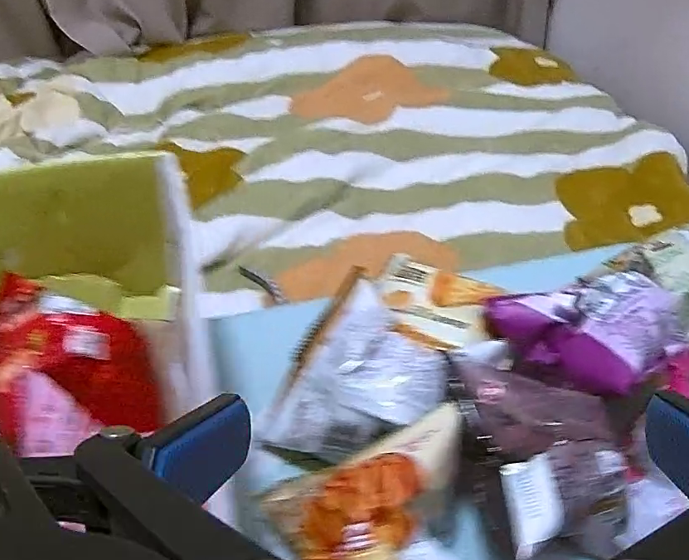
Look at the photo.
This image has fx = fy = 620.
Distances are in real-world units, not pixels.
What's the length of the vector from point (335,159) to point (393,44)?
Approx. 0.43 meters.
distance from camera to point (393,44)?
Approx. 1.19 meters.
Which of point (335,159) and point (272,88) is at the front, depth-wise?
Point (335,159).
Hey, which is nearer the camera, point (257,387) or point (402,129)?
Point (257,387).
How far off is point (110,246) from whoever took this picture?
Approx. 0.40 meters.
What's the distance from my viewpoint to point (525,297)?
Approx. 0.36 meters.
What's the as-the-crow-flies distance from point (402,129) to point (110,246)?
Approx. 0.68 meters.
